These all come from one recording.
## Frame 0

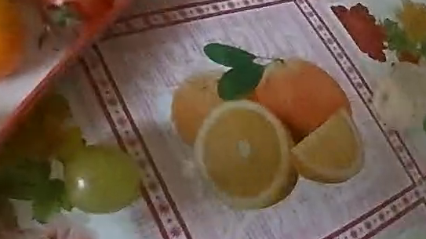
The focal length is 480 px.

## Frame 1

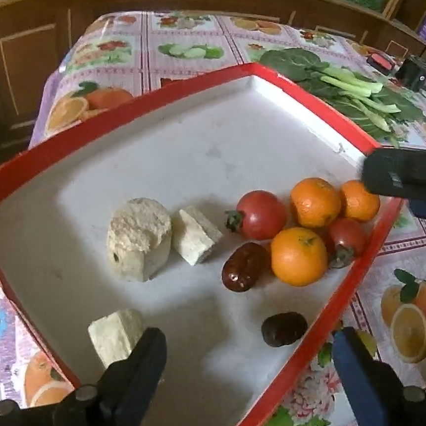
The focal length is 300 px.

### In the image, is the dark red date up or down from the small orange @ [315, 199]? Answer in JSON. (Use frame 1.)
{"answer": "down"}

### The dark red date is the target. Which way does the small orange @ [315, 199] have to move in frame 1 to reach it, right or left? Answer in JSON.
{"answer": "left"}

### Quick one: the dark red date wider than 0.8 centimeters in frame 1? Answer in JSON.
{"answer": true}

